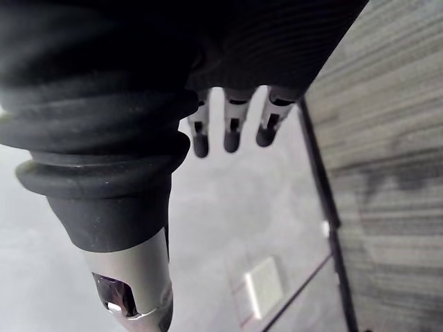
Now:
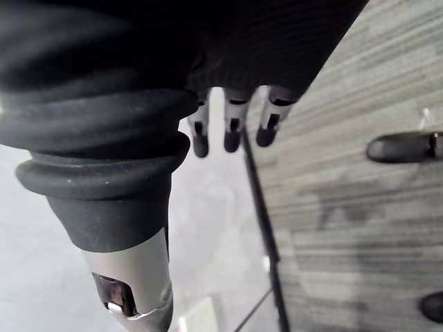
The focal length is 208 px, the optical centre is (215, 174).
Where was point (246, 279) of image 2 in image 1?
[306, 242]
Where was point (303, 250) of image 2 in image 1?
[370, 214]
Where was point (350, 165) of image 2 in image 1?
[435, 111]
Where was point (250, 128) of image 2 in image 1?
hidden
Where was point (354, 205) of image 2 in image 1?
[439, 158]
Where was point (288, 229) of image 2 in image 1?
[352, 192]
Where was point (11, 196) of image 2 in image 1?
hidden
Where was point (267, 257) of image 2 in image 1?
[326, 222]
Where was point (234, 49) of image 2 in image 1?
on the gripper
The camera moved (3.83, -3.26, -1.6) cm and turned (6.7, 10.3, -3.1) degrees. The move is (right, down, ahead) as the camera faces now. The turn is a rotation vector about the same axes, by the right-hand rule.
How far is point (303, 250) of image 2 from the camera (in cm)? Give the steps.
Same point in image 1: (370, 214)
Lens distortion: small
Corrected for the turn = (370, 214) rotated by (-6.7, -10.3, 3.1) degrees = (319, 241)
Disparity in x = 319 − 303 = 16 px
Pixels from centre = 319 − 215 = 104 px
Depth = (focal length × move right − pixels from centre × move ahead) / disparity = (208 × 3.83 − 104 × (-1.6)) / 16 = (796.64 − (-166.4)) / 16 = 963.04 / 16 = 60.2 cm
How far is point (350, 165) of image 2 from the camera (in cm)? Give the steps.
Same point in image 1: (435, 111)
Lens distortion: too large to triangulate
Estimated depth ≈ 51.6 cm
